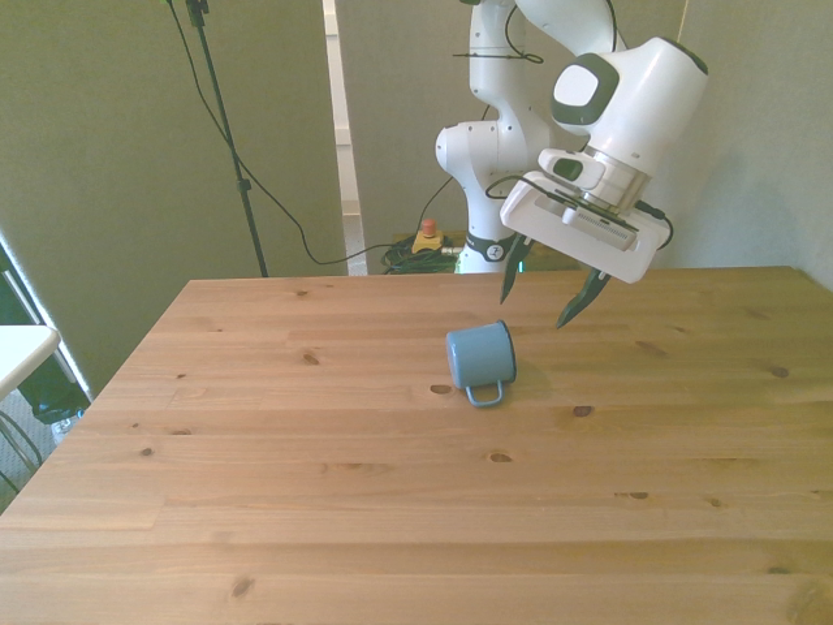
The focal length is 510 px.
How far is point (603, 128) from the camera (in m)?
0.59
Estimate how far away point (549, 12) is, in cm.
72.1
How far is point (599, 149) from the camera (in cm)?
58.2
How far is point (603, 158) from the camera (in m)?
0.58
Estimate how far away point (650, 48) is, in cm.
54.8
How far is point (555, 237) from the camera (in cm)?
63.7
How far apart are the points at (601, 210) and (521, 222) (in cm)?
9.5
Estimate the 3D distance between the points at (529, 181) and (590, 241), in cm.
10.9
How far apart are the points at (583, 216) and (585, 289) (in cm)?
9.8
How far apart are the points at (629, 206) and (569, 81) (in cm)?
16.8
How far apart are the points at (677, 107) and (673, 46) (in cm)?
6.1
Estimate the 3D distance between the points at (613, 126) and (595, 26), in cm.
24.9
